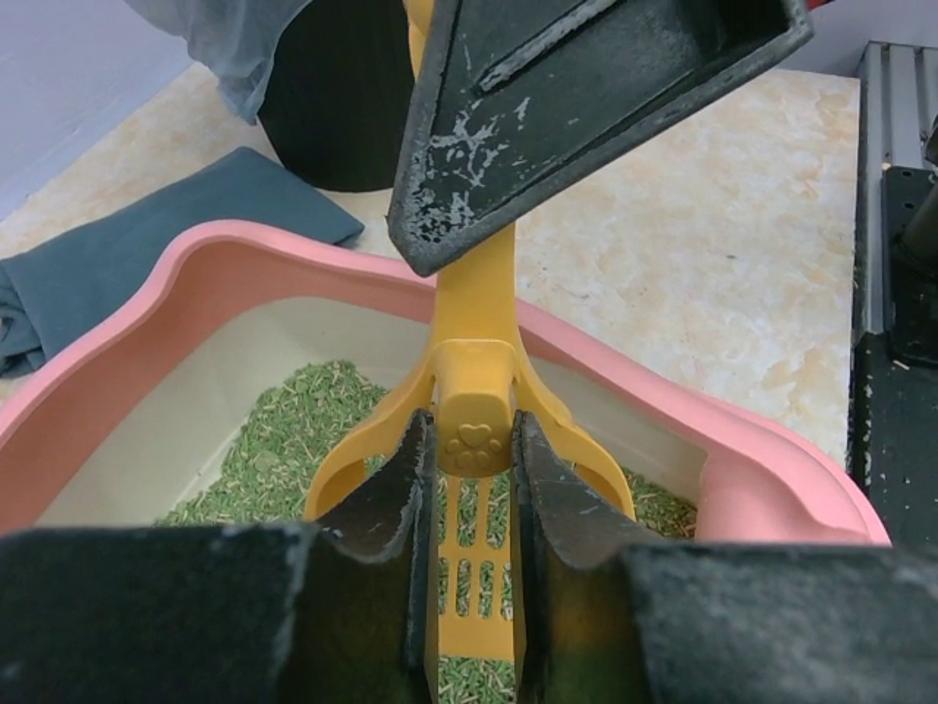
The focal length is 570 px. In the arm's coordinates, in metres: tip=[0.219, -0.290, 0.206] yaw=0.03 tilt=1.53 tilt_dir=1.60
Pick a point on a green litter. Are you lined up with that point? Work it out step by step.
Green litter: pixel (301, 417)
Where the gripper would land if lowered straight down: (480, 426)
Offset right in the picture ~ -0.130 m
Offset up in the picture ~ 0.109 m
Picture right, in the arm's axes = (cos(yaw), sin(yaw)) = (cos(0.03), sin(0.03)) = (1.000, 0.030)
Picture up, in the arm's axes = (-sin(yaw), cos(yaw)) = (-0.030, 1.000)
Move = offset right * picture right + offset up * picture up = -0.130 * (1.000, 0.030) + 0.109 * (-0.030, 1.000) = (-0.133, 0.105) m
Target = tip + move = (0.219, -0.290) + (-0.133, 0.105) = (0.086, -0.185) m
Length of the move = sqrt((-0.133)**2 + 0.105**2) = 0.169 m
Lined up (within 0.02 m)? 0.169 >= 0.02, so no
